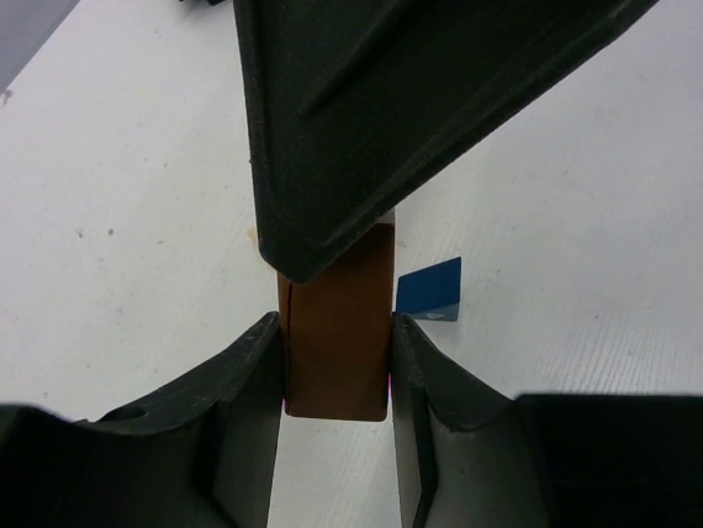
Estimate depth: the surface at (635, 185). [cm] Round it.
Around 34 centimeters.
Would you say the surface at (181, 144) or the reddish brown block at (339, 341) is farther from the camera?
The surface at (181, 144).
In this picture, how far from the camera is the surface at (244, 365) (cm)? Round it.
Around 11 centimeters.
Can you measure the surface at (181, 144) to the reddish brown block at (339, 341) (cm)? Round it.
Around 34 centimeters.
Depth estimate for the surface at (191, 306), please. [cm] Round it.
Around 35 centimeters.
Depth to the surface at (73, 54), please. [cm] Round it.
Around 50 centimeters.
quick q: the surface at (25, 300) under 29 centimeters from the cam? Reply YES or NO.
NO.
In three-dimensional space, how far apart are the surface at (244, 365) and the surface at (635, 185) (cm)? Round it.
Around 33 centimeters.
